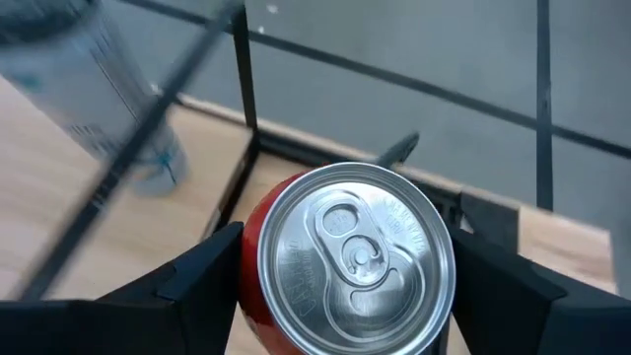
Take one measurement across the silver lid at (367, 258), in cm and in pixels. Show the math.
Physical size ≈ 5.2 cm
Edges: (258, 258), (453, 258)
Size in the image = 453 - 258 = 195 px
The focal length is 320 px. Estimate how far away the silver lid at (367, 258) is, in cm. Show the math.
Depth = focal length * physical size / size in the image = 320 * 5.2 / 195 = 8.5 cm
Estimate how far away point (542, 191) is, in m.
1.371
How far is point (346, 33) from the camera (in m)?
1.684
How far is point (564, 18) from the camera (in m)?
1.932
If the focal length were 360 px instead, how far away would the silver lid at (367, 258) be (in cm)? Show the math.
Depth = focal length * physical size / size in the image = 360 * 5.2 / 195 = 9.6 cm
